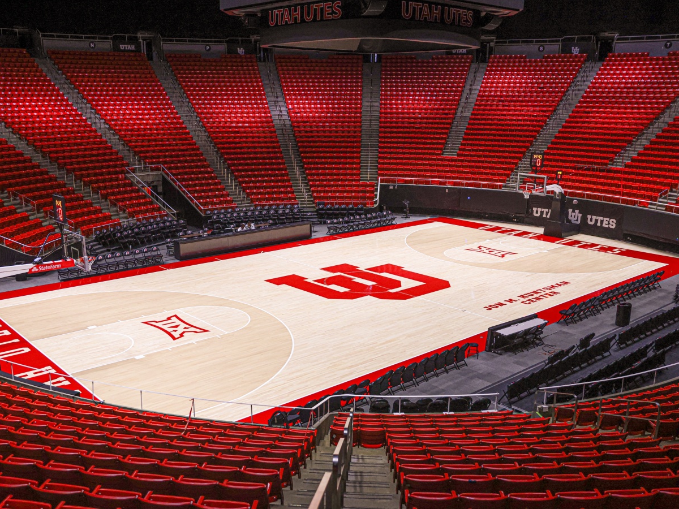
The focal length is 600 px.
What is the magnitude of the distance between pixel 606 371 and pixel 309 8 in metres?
10.5

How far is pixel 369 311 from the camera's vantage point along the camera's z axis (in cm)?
1670

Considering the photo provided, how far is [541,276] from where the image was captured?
65.7 feet

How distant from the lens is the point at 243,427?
899 cm

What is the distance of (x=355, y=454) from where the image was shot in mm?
7880

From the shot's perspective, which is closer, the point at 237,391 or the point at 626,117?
the point at 237,391

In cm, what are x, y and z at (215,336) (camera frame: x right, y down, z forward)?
(-301, 200, 1471)

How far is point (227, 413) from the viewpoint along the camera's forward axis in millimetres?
11189

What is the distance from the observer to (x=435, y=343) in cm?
1454

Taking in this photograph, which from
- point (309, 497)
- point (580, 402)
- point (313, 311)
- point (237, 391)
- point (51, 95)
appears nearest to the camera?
point (309, 497)

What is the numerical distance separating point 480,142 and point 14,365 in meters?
25.5

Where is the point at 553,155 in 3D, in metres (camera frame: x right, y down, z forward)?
(10.68, -4.92, 29.69)

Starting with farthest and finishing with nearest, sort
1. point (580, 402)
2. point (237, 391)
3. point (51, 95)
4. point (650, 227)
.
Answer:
point (51, 95)
point (650, 227)
point (237, 391)
point (580, 402)

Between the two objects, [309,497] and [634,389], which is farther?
[634,389]

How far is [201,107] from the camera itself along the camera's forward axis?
107 feet

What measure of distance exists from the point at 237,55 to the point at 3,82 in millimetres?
13048

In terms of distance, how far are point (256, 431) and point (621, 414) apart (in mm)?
5352

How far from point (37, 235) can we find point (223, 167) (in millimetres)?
10912

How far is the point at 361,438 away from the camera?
8.45 metres

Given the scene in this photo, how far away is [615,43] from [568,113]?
5.97 m

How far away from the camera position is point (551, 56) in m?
35.3

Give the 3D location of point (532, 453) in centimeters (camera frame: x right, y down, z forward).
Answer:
(227, 233, 699)

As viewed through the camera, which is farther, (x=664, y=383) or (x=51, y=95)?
(x=51, y=95)
